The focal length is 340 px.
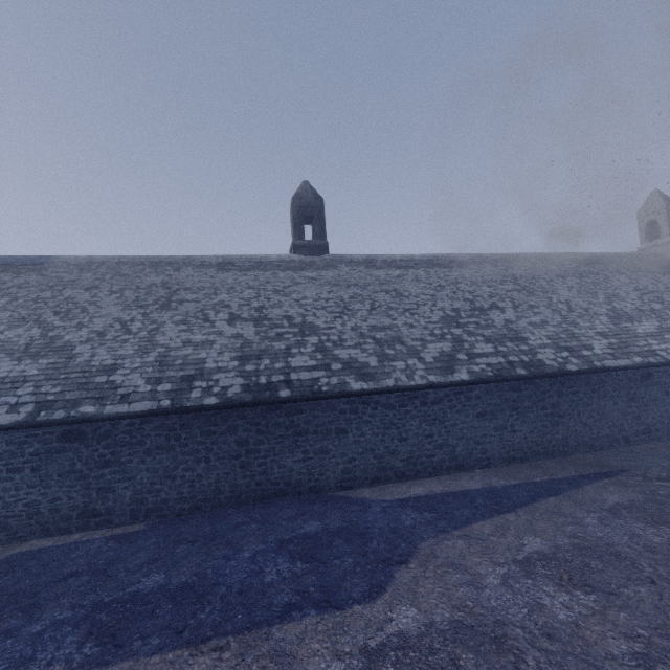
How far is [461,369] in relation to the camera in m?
11.2

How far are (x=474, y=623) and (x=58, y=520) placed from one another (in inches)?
378

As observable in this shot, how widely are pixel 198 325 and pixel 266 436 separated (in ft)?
15.9

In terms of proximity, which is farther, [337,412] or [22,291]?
[22,291]

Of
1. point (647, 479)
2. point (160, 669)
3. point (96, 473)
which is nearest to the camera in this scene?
point (160, 669)

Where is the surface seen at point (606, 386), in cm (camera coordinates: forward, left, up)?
(1205, -977, -186)

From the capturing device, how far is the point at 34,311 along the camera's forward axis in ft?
37.6

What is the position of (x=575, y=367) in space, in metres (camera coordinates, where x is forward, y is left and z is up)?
(11.70, -8.39, -1.15)

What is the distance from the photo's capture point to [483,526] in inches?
292

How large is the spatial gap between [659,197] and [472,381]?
2195cm

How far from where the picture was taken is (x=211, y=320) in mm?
12023

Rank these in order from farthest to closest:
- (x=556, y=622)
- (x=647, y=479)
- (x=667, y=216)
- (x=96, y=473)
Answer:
(x=667, y=216)
(x=647, y=479)
(x=96, y=473)
(x=556, y=622)

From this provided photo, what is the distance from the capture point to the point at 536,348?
40.8 feet

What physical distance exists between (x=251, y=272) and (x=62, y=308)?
277 inches

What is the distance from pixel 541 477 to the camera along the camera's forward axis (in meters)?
9.80

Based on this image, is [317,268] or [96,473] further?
[317,268]

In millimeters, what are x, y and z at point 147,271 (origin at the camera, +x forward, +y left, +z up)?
(14453, 8107, 2733)

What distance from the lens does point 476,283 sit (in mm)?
16297

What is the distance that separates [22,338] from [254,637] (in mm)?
11064

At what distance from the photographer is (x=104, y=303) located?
12258mm

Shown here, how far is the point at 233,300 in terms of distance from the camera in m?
13.2

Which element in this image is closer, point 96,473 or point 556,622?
point 556,622

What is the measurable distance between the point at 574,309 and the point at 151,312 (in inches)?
687
